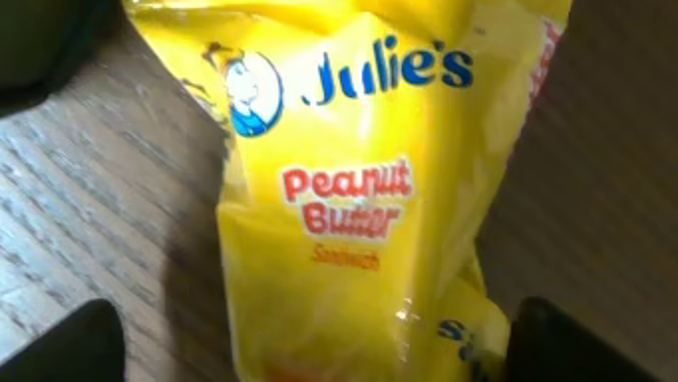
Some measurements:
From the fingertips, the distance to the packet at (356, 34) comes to 5cm.
